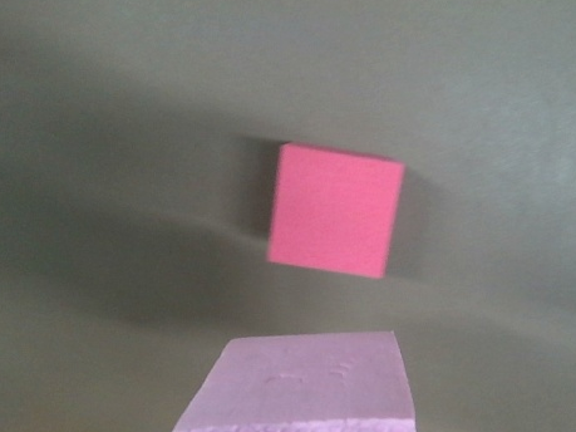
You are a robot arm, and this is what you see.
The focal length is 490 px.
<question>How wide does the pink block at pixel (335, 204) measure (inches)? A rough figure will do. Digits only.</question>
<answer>2</answer>
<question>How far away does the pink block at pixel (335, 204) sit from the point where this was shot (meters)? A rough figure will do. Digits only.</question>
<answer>0.24</answer>
